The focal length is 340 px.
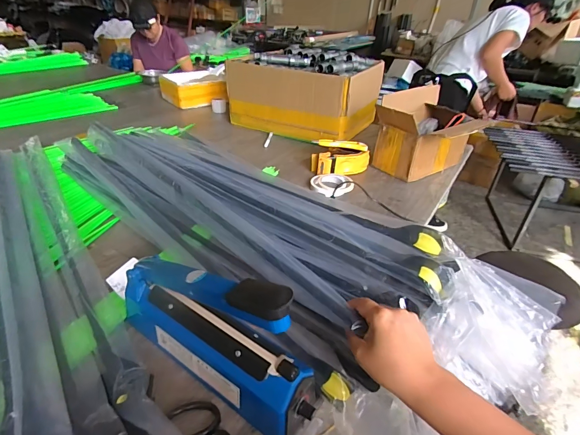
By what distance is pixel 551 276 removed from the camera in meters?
0.996

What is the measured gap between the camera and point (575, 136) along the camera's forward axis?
1906 mm

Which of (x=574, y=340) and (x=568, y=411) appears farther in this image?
(x=574, y=340)

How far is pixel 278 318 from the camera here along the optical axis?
1.078ft

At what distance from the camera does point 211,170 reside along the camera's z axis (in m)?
0.751

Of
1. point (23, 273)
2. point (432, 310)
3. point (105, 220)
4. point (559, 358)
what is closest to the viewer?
point (432, 310)

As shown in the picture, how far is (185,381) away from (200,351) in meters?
0.056

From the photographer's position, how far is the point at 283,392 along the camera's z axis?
1.212 ft

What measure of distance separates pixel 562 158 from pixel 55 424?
6.526 feet

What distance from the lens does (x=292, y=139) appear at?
1.153m

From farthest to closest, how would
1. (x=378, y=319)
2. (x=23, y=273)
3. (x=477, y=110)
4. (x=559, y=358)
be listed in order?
(x=477, y=110) > (x=559, y=358) > (x=23, y=273) > (x=378, y=319)

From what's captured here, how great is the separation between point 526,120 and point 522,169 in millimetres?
929

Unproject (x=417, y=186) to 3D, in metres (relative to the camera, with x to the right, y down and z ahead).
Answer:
(0.341, -0.084, 0.919)

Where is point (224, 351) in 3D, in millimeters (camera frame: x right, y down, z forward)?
(-77, 159, 407)

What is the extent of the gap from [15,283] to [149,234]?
0.214 m

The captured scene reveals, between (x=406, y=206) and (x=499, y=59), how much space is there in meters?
1.157

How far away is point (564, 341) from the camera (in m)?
1.279

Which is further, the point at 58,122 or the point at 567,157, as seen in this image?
the point at 567,157

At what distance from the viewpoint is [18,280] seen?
1.694 ft

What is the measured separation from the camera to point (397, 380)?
0.342 meters

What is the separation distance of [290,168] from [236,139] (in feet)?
0.894

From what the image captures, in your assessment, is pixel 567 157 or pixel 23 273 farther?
pixel 567 157

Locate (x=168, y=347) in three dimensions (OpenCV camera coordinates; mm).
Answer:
(-166, 177, 470)
